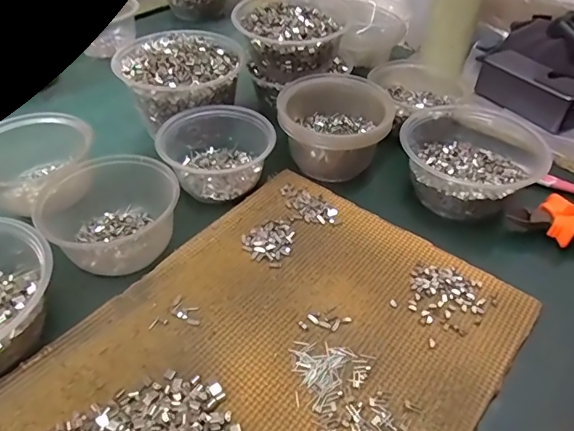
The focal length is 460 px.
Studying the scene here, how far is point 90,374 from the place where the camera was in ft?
1.070

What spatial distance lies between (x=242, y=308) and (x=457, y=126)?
0.371 m

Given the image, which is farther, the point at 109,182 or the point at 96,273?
the point at 109,182

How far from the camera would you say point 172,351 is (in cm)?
33.8

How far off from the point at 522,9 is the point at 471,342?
537 mm

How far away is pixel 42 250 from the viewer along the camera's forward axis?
339mm

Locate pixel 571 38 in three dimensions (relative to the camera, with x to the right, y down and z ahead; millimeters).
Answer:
(360, -224, 585)

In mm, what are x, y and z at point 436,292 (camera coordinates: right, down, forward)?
(120, 62, 371)

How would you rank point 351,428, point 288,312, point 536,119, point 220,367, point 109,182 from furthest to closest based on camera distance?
point 536,119 → point 109,182 → point 288,312 → point 220,367 → point 351,428

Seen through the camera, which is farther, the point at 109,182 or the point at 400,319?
the point at 109,182

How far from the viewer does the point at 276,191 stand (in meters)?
0.464

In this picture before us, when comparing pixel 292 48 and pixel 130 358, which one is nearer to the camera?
pixel 130 358

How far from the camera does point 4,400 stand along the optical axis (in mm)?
309

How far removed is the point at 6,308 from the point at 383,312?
279mm

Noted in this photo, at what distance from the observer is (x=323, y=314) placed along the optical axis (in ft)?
1.176

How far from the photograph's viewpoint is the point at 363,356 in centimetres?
33.3

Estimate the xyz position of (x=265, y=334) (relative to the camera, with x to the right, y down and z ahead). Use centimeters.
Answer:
(-1.6, 8.9, 34.8)

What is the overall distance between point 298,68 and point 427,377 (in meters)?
0.345

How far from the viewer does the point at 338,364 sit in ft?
1.080

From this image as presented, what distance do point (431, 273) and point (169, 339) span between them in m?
0.218

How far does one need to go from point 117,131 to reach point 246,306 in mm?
312

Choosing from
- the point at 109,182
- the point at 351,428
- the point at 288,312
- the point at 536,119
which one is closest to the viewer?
the point at 351,428

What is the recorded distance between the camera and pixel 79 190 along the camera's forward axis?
0.446 m
